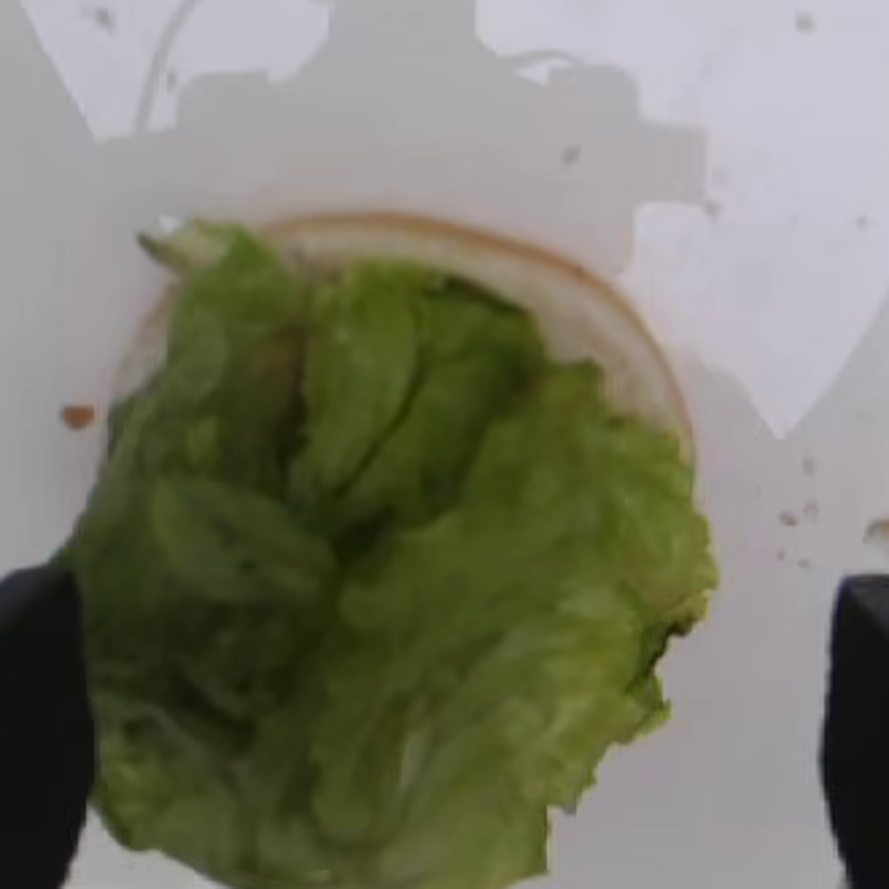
Query: How far laterally do the gripper fingers have to travel to be aligned with the lettuce scrap?
Result: Left: 0.3 in.
Query: In the direction the fingers point, how far is the lettuce scrap ahead of the jaws?
A. 0.4 in
B. 0.8 in
C. 1.5 in
Result: C.
